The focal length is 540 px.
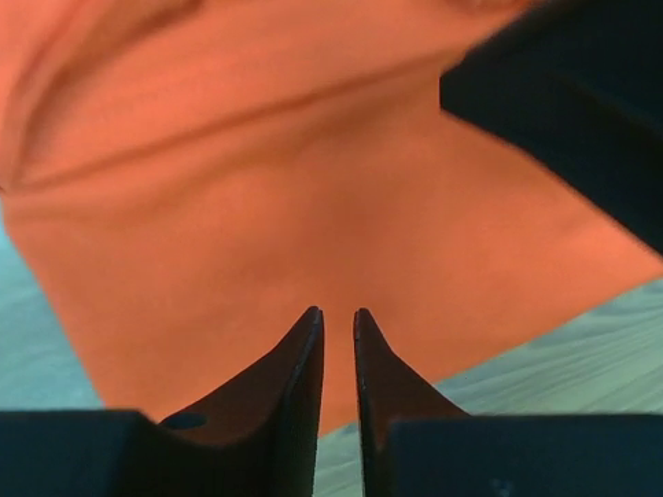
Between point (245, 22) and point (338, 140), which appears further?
point (338, 140)

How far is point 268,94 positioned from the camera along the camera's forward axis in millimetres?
179

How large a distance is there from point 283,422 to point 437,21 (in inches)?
6.35

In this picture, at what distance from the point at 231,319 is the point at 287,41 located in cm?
9.9

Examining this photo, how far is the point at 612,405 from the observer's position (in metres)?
0.251

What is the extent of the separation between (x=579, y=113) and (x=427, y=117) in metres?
0.095

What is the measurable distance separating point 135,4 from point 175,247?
77 millimetres

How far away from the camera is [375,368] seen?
9.8 cm

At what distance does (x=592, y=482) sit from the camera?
1.18 inches

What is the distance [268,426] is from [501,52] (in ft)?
0.307

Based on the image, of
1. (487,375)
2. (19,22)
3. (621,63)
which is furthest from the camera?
(487,375)

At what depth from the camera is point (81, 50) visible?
16.2 cm

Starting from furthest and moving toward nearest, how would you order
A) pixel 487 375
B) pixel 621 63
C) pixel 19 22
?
pixel 487 375
pixel 19 22
pixel 621 63

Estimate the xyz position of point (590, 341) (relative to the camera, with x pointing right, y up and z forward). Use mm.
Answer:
(121, -43, 243)

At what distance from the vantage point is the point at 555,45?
0.351ft

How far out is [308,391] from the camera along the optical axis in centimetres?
11.2

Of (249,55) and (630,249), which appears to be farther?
(630,249)

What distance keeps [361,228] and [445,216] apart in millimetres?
35

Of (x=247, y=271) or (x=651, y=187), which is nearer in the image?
(x=651, y=187)

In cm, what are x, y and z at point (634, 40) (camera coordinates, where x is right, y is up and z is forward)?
(5.4, 3.7, 9.3)

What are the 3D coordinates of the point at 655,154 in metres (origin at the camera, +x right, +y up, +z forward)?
(0.063, 0.018, 0.101)

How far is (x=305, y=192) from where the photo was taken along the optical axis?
19.6 centimetres

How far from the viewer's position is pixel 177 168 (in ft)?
0.589
